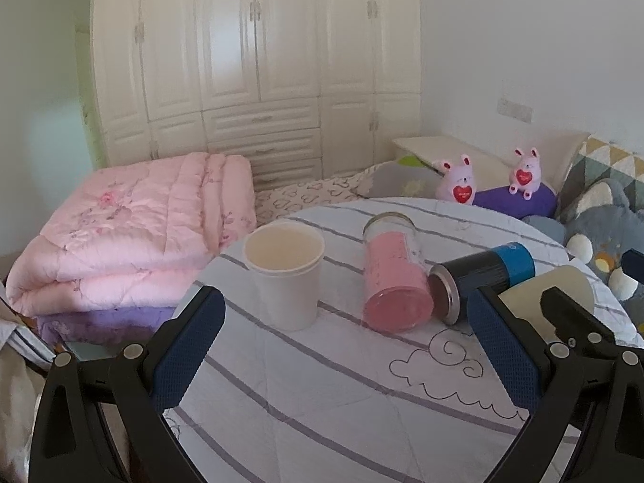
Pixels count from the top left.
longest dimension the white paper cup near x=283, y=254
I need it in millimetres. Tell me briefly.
Looks like 103 mm.
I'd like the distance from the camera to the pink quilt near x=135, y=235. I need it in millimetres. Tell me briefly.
About 691 mm.
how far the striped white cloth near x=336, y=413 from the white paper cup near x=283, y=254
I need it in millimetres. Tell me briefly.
Around 142 mm.
